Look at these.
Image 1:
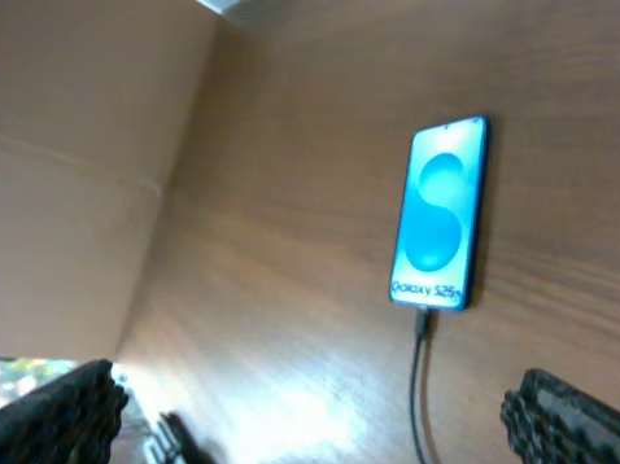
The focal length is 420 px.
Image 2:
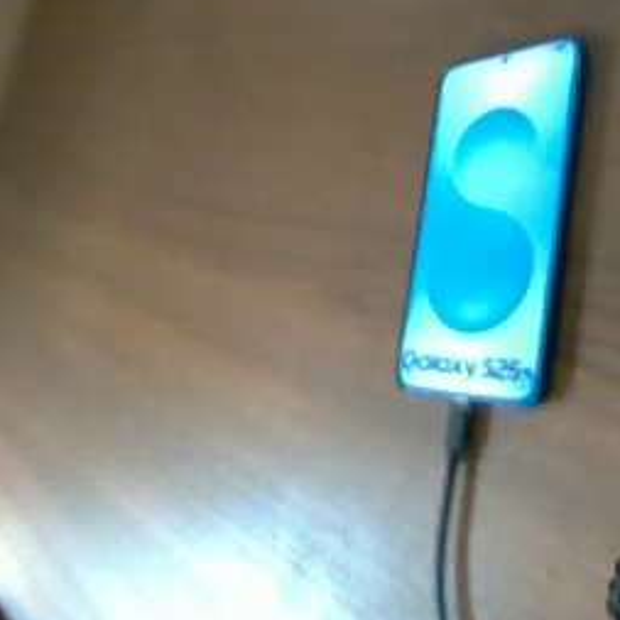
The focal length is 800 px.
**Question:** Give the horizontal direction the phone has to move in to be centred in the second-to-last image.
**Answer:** left

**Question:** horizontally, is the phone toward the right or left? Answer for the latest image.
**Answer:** right

